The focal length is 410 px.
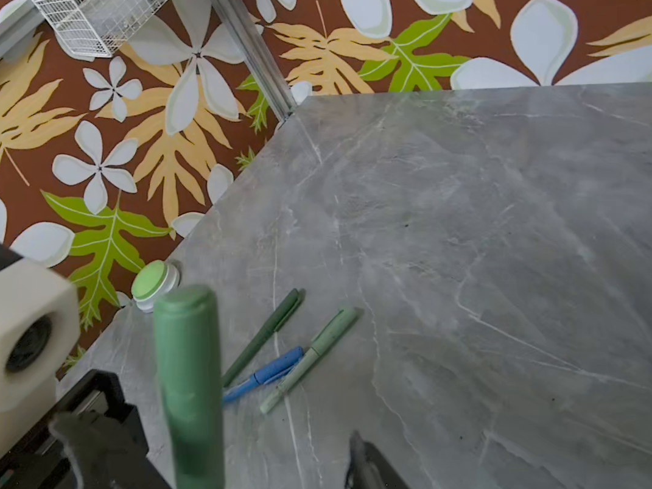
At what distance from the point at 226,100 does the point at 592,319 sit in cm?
66.1

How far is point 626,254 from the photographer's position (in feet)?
1.30

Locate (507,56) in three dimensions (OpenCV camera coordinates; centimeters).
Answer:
(20.8, -21.5, 56.2)

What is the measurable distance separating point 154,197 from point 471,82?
53.6 centimetres

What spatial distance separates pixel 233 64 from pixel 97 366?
58.2 centimetres

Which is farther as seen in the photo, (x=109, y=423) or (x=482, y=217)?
(x=482, y=217)

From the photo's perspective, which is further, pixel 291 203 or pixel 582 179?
pixel 291 203

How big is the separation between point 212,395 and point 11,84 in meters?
0.67

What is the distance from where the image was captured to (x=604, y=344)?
36.0cm

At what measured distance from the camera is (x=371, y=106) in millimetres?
704

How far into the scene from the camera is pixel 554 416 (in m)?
0.34

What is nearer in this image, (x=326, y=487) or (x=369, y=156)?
(x=326, y=487)

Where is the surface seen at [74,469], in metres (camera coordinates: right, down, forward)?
(-0.051, 0.043, 0.075)

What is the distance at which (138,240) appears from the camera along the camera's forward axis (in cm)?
72.0

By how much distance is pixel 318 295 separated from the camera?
500 mm

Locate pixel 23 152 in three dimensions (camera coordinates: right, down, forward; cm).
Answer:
(-47.0, -13.5, 54.6)

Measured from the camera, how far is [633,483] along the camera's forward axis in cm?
30.5

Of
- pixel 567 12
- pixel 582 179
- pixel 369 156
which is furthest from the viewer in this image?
pixel 369 156

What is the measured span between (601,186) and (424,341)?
0.676ft

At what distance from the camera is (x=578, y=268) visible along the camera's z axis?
403 millimetres

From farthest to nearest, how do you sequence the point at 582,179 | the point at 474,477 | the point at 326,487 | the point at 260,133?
the point at 260,133, the point at 582,179, the point at 326,487, the point at 474,477

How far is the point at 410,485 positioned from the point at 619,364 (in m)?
0.17

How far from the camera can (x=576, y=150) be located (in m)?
0.48
